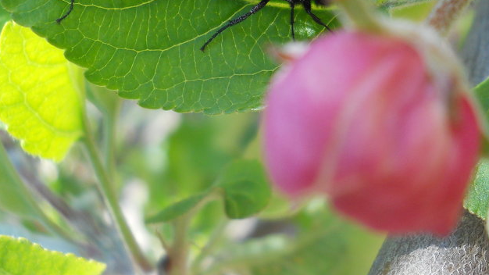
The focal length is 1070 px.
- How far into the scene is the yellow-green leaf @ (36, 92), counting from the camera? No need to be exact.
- 9 centimetres.
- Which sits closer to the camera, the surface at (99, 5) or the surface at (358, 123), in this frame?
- The surface at (358, 123).
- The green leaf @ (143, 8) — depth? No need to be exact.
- 8 centimetres.
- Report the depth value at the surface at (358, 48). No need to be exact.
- 5 centimetres.
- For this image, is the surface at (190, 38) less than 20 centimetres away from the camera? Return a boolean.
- True
